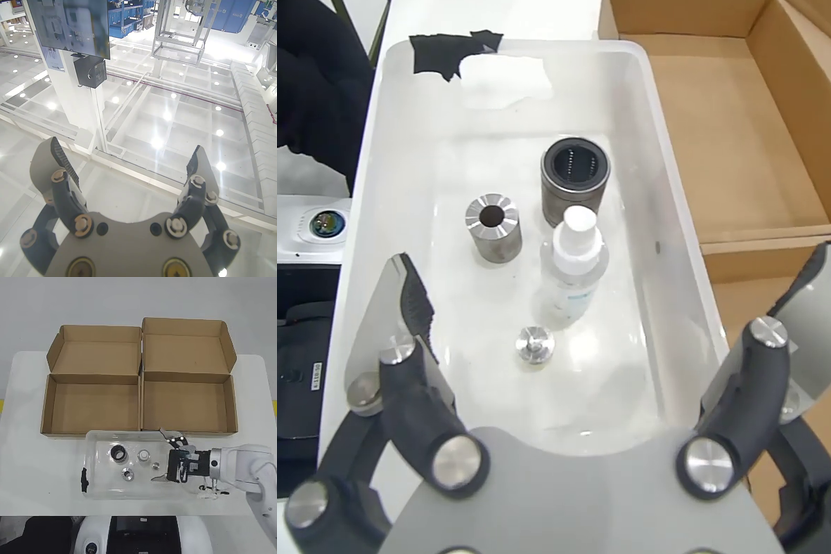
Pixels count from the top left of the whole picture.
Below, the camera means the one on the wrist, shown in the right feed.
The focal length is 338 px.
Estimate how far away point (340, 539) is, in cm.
5.7
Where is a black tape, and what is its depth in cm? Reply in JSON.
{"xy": [443, 55], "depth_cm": 25.0}
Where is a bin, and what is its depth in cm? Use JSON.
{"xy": [373, 170], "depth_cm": 20.4}
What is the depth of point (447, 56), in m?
0.251
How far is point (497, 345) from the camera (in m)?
0.253
